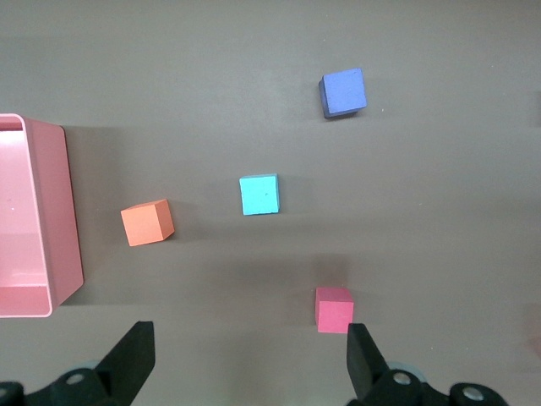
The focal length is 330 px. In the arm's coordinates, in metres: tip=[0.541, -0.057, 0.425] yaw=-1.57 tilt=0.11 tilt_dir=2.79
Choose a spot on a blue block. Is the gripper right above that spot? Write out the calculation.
Blue block: pixel (341, 88)
Going straight down, the gripper lands at: (275, 200)
Error right in the image ≈ 0.101 m
Error up in the image ≈ 0.171 m
Image right, in the arm's axes = (cos(yaw), sin(yaw)) = (cos(-1.57), sin(-1.57)) = (0.001, -1.000)
Image up, in the arm's axes = (-sin(yaw), cos(yaw)) = (1.000, 0.001)
Move = error right * image right + error up * image up = 0.101 * (0.001, -1.000) + 0.171 * (1.000, 0.001) = (0.171, -0.101) m
New position = tip + move = (0.541, -0.057) + (0.171, -0.101) = (0.712, -0.158) m
Length of the move = sqrt(0.171^2 + (-0.101)^2) = 0.199 m
Lined up (within 0.02 m)? 0.199 >= 0.02, so no
